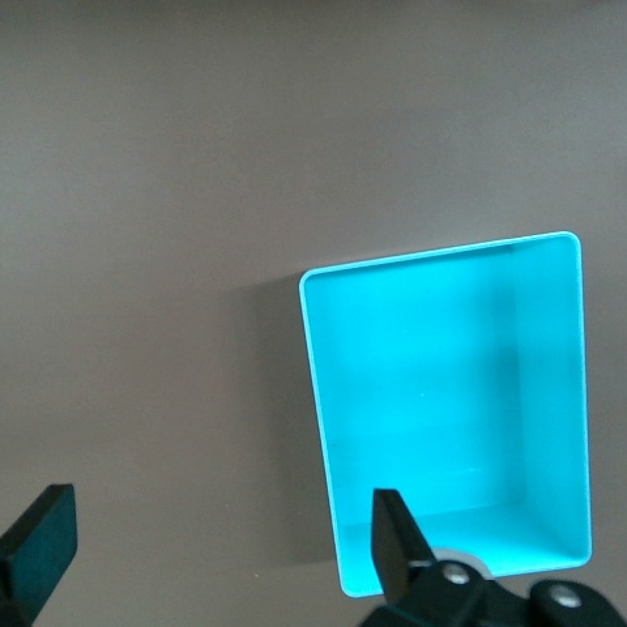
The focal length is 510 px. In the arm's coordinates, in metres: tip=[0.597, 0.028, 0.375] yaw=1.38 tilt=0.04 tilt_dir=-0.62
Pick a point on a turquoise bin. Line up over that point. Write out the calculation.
Turquoise bin: pixel (446, 353)
Going straight down, the gripper lands at: (253, 318)
Offset right in the picture ≈ 0.206 m
Offset up in the picture ≈ -0.040 m
Picture right, in the arm's axes = (cos(yaw), sin(yaw)) = (cos(1.38), sin(1.38)) = (0.190, 0.982)
Picture up, in the arm's axes = (-sin(yaw), cos(yaw)) = (-0.982, 0.190)
Move = offset right * picture right + offset up * picture up = 0.206 * (0.190, 0.982) + (-0.040) * (-0.982, 0.190) = (0.078, 0.195) m
Target = tip + move = (0.597, 0.028) + (0.078, 0.195) = (0.675, 0.223) m
Distance to move = sqrt(0.078^2 + 0.195^2) = 0.210 m
Already lined up (within 0.02 m)? 0.210 >= 0.02, so no
